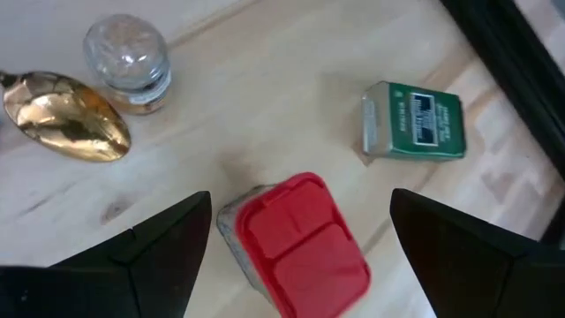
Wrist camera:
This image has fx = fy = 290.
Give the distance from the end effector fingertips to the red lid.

Roughly 2.4 centimeters

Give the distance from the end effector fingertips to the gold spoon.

Roughly 15.4 centimeters

